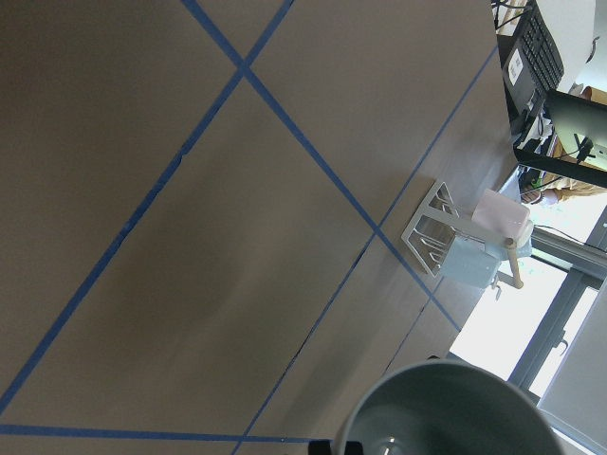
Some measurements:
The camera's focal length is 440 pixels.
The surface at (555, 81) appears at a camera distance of 133.0 cm.
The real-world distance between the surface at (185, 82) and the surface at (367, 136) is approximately 29.6 cm.
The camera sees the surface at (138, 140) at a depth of 37.6 cm.
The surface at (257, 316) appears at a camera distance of 59.5 cm.
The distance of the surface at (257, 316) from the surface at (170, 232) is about 20.7 cm.
